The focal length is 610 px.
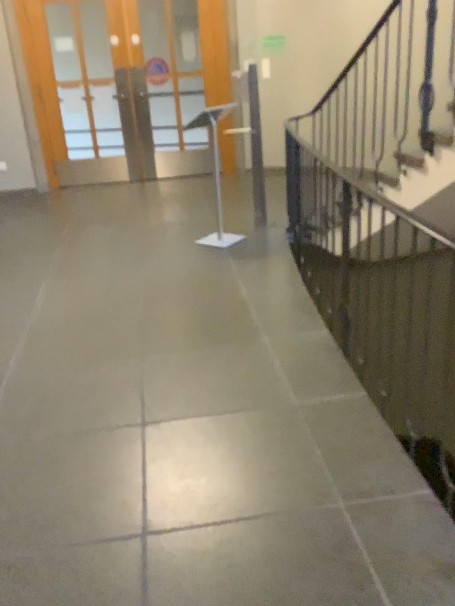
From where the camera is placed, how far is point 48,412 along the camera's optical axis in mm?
2784

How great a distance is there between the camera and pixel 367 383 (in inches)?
106

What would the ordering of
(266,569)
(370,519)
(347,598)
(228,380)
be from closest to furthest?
(347,598), (266,569), (370,519), (228,380)

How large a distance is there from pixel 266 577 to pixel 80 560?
596 millimetres

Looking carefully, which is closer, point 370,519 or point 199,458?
point 370,519

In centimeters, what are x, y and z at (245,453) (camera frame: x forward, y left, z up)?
(242, -7, -59)

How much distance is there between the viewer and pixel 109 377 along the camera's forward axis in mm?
3043

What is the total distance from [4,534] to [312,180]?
229 cm

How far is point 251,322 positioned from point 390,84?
1736 mm

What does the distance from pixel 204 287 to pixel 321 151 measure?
137 cm

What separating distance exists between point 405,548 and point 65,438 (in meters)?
1.42

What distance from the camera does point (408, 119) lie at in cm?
370

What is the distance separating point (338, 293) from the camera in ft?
10.6

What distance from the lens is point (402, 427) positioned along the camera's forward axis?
2.34 metres

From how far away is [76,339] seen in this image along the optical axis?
346 centimetres

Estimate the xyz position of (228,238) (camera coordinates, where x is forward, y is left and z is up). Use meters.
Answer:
(4.99, -0.01, 0.53)

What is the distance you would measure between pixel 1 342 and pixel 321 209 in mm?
1955

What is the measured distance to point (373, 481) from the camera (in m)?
2.21

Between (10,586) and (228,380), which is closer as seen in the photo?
(10,586)

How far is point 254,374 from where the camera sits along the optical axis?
2979mm

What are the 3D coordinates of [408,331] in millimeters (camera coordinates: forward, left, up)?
(2229, -658, -103)

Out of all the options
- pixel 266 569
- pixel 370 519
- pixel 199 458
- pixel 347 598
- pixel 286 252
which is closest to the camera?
pixel 347 598

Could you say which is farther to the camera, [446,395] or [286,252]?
[286,252]
